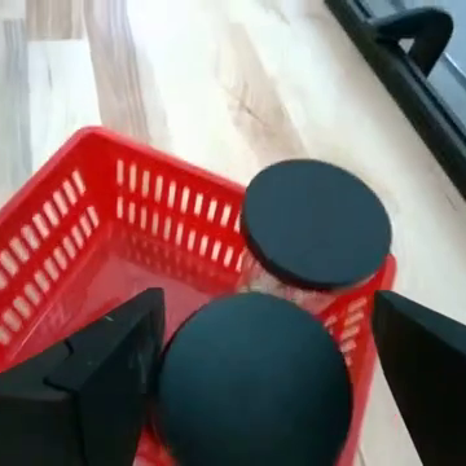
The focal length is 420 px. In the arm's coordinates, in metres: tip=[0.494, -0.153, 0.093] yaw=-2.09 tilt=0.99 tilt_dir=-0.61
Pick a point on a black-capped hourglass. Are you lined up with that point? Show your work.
Black-capped hourglass: at (313, 227)
Spot straight below the gripper: (270, 305)
Offset right in the picture ≈ 0.014 m
Offset up in the picture ≈ 0.025 m
Picture right, in the arm's axes = (cos(yaw), sin(yaw)) = (cos(-2.09), sin(-2.09)) = (-0.496, -0.868)
Picture up, in the arm's axes = (-sin(yaw), cos(yaw)) = (0.868, -0.496)
Move = offset right · picture right + offset up · picture up = 0.014 · (-0.496, -0.868) + 0.025 · (0.868, -0.496) = (0.015, -0.025) m
Target = tip + move = (0.494, -0.153) + (0.015, -0.025) = (0.509, -0.178) m
Length of the move = √(0.015² + (-0.025)²) = 0.029 m
Lined up (within 0.02 m)? 0.029 ≥ 0.02, so no
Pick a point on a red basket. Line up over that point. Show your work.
Red basket: at (22, 278)
Spot straight below the gripper: (270, 305)
Offset right in the picture ≈ -0.092 m
Offset up in the picture ≈ 0.042 m
Picture right, in the arm's axes = (cos(yaw), sin(yaw)) = (cos(-2.09), sin(-2.09)) = (-0.496, -0.868)
Picture up, in the arm's axes = (-sin(yaw), cos(yaw)) = (0.868, -0.496)
Move = offset right · picture right + offset up · picture up = -0.092 · (-0.496, -0.868) + 0.042 · (0.868, -0.496) = (0.082, 0.059) m
Target = tip + move = (0.494, -0.153) + (0.082, 0.059) = (0.576, -0.094) m
Length of the move = √(0.082² + 0.059²) = 0.101 m
Lined up before moving (within 0.02 m)? 0.101 ≥ 0.02, so no
